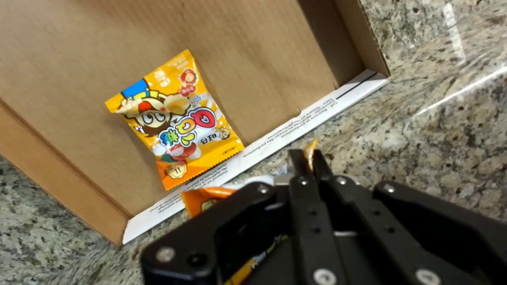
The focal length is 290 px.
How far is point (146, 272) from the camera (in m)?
0.077
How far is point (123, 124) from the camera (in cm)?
29.6
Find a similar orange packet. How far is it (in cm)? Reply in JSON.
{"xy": [174, 119], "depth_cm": 28.8}
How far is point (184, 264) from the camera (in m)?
0.083
